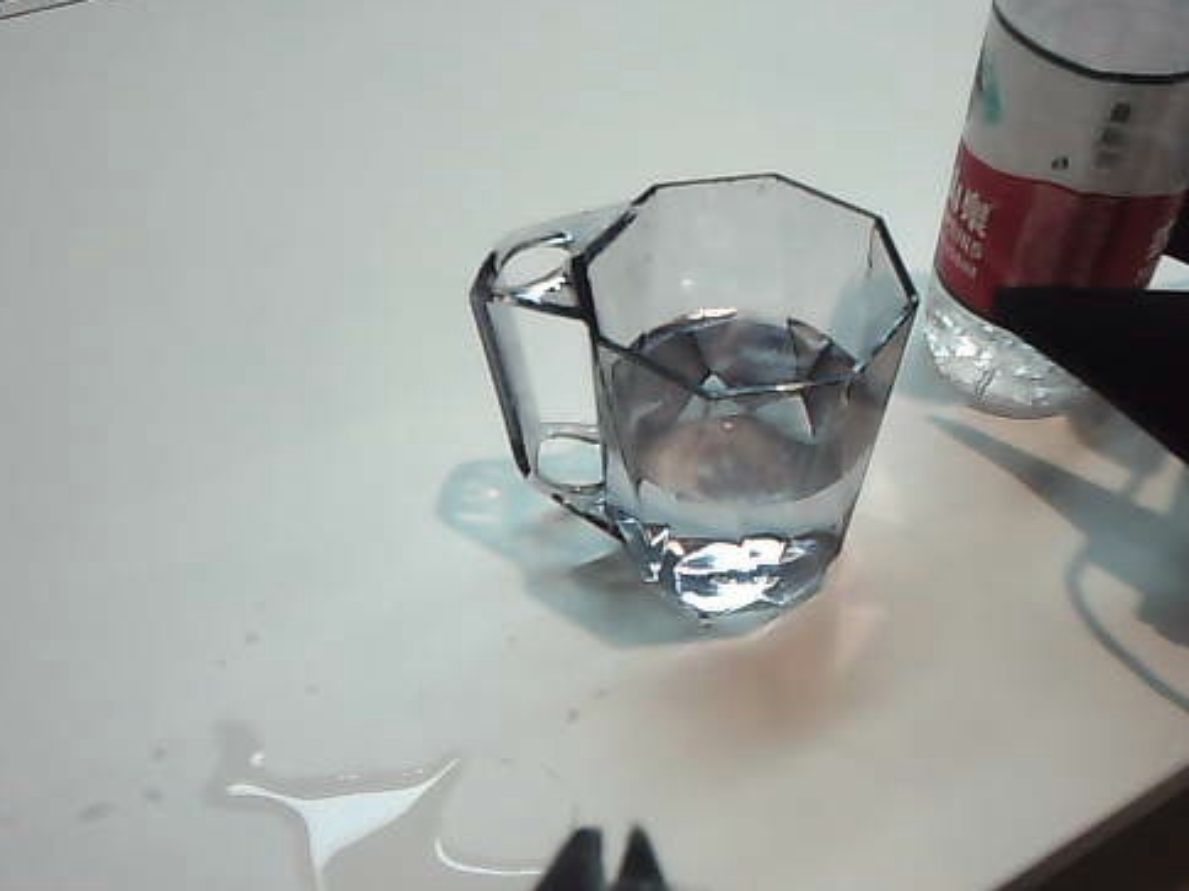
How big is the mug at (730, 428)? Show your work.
Physical span ≈ 12.2 cm
Opposite edges: (660, 184), (781, 606)
Span in the image = √((781 − 660)² + (606 − 184)²) = 439 px
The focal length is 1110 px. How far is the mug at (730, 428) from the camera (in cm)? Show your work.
Distance from the camera = focal length × physical span ÷ span in the image = 1110 × 12.2 ÷ 439 = 30.8 cm
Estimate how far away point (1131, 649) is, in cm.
31.3
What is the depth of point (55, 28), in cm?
51.4
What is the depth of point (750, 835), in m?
0.28
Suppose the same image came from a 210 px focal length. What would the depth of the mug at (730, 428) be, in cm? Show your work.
Distance from the camera = focal length × physical span ÷ span in the image = 210 × 12.2 ÷ 439 = 5.8 cm
